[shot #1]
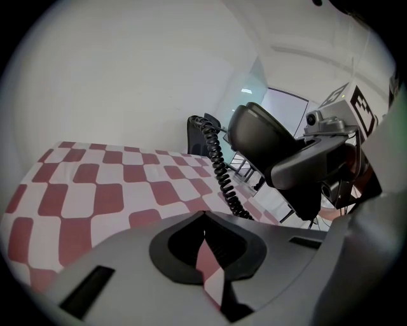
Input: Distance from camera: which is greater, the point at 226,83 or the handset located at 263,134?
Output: the point at 226,83
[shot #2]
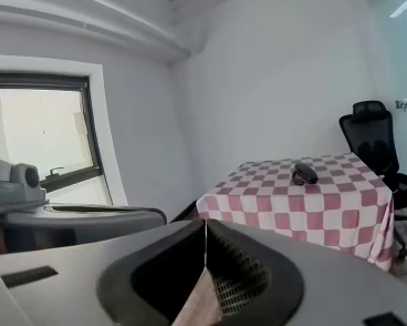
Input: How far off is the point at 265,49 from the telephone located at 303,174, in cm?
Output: 141 cm
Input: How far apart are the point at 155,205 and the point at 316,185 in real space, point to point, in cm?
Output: 147 cm
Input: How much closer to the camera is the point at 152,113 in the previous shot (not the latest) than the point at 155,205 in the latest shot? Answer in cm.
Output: 93 cm
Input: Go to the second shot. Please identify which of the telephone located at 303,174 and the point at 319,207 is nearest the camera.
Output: the point at 319,207
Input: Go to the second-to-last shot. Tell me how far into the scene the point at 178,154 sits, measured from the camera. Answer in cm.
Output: 51 cm
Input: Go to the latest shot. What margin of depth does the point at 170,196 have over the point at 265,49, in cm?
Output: 49 cm
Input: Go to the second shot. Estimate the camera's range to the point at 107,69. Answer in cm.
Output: 123 cm
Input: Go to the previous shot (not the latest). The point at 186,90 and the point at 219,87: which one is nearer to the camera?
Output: the point at 186,90
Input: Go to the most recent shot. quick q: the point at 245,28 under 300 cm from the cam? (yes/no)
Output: yes
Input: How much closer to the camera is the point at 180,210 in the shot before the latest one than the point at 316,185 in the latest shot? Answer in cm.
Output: 45 cm
